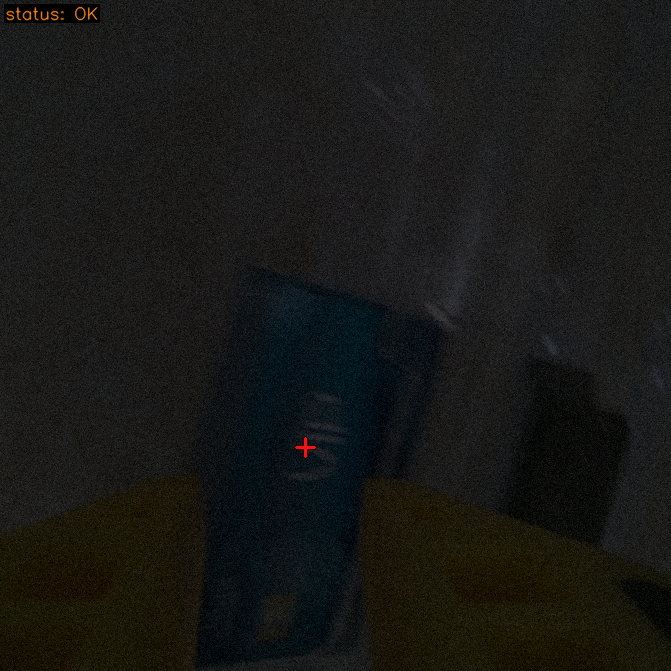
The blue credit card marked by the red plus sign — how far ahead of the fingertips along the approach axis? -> 5.0 cm
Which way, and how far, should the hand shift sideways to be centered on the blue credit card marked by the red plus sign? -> right 0.5 cm
